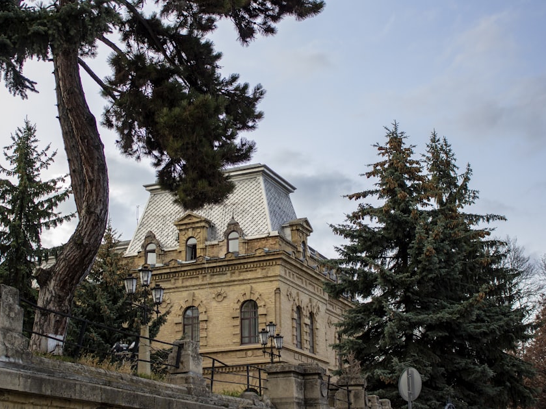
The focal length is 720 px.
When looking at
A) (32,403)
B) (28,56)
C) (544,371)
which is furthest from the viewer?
(544,371)

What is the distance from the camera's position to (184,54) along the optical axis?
17.1 meters

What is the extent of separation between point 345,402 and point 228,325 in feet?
59.6

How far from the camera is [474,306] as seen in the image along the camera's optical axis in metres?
24.6

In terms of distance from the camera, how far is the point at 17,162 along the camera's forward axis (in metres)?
27.4

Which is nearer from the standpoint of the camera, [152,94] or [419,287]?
[152,94]

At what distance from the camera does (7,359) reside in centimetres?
890

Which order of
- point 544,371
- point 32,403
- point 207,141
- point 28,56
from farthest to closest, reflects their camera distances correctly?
1. point 544,371
2. point 207,141
3. point 28,56
4. point 32,403

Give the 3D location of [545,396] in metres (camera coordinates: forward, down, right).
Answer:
(38.03, 10.02, 14.16)

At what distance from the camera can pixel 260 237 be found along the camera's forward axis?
123 ft

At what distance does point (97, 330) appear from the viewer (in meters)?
27.1

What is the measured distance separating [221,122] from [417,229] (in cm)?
1184

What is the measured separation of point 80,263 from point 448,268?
15.7 m

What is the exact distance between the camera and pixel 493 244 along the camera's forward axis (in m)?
28.8

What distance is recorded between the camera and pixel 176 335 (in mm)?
37656

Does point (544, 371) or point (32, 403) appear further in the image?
point (544, 371)

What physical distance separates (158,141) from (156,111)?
55.0 inches

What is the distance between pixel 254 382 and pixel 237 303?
13.4ft

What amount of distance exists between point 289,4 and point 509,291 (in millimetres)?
16350

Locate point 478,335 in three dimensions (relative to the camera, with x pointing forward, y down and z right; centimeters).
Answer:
(2546, 457, 717)

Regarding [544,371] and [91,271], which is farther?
[544,371]

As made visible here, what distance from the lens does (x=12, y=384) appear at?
867cm

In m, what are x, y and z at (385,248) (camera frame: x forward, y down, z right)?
(27.55, 1.69, 4.24)
